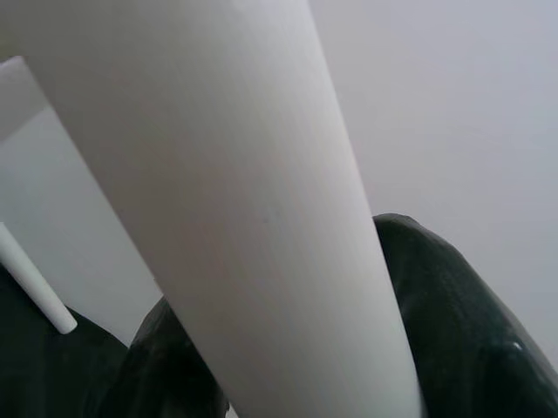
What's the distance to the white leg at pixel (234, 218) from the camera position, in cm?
5.6 cm.
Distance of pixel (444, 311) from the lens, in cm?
6.0 cm.
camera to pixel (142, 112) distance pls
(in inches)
2.0 in.
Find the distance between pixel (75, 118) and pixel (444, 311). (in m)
0.067 m.
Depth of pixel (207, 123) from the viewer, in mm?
51 mm.
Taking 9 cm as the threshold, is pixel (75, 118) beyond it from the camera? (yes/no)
No.
